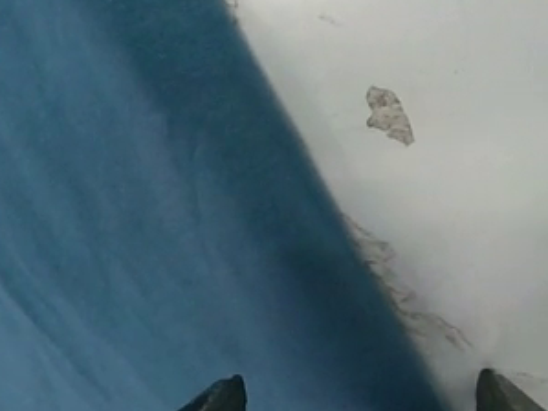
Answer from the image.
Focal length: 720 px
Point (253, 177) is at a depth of 0.145 m.
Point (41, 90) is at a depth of 0.163 m.
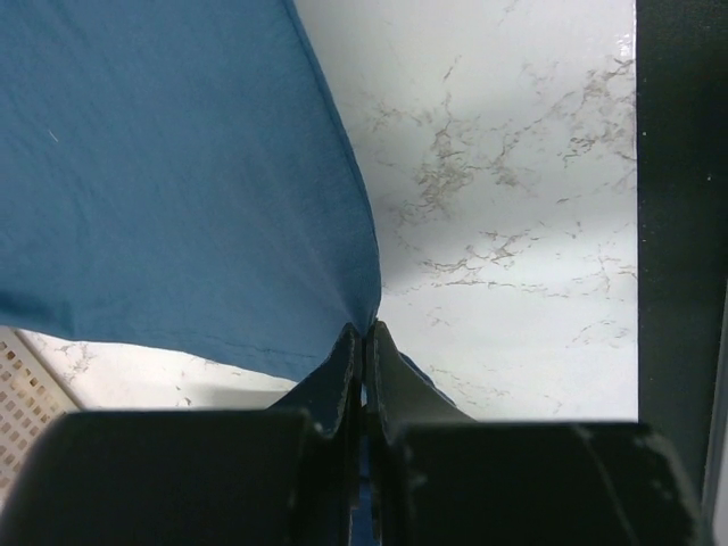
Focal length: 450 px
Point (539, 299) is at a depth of 0.218 m.
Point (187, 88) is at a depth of 0.210 m.
